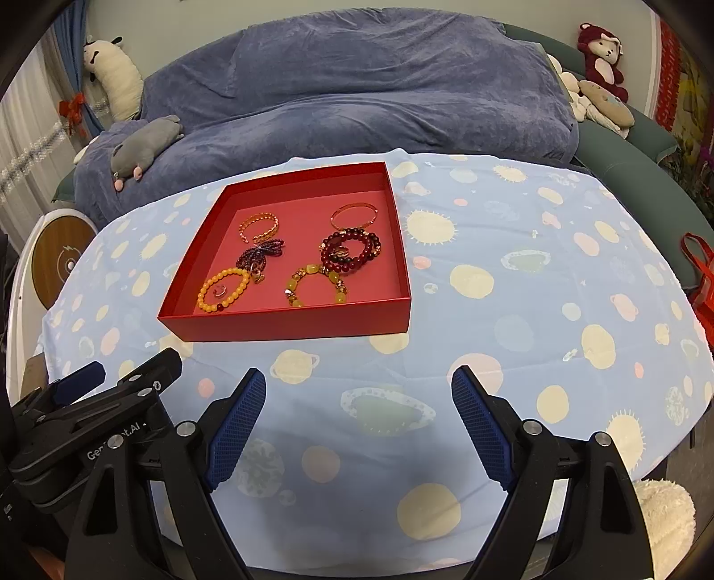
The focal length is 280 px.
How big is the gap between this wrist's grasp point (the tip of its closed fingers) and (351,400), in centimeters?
9.2

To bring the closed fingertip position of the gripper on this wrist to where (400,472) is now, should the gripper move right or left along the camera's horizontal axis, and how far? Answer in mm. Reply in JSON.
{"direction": "right", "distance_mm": 29}

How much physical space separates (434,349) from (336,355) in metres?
0.08

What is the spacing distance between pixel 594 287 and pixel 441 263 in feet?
0.66

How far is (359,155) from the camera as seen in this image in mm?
465

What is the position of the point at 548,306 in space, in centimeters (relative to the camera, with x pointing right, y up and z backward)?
(19.7, -0.7, -23.8)

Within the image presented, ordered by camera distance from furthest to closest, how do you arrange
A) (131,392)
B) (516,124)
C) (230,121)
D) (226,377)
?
(230,121) > (516,124) > (226,377) > (131,392)

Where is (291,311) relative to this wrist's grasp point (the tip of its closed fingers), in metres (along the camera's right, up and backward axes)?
(-0.053, 0.028, -0.081)

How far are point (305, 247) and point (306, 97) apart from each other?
1050 mm

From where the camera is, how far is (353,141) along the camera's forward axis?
0.80m

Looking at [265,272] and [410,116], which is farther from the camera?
[410,116]

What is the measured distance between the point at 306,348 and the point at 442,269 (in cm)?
15.9

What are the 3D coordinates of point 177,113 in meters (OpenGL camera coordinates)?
(-0.983, 1.018, -1.000)

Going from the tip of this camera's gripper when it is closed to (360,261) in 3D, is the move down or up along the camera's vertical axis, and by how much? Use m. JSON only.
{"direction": "up", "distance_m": 0.076}

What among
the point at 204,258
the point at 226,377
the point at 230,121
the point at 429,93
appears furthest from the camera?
the point at 230,121

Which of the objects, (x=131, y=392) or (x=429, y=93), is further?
(x=429, y=93)

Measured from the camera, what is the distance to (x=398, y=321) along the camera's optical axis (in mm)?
225

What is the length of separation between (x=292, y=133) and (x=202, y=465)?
95.9 cm

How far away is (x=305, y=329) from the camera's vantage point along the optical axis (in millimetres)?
231

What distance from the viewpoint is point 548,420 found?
0.17 metres

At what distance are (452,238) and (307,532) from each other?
328 millimetres

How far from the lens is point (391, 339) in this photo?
239 mm

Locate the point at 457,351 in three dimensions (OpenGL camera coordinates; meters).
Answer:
(0.085, -0.044, -0.225)

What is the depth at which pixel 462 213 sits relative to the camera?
33.6 centimetres

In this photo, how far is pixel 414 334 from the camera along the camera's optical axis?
0.785ft

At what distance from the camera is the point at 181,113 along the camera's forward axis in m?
1.00

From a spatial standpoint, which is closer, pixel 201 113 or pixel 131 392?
pixel 131 392
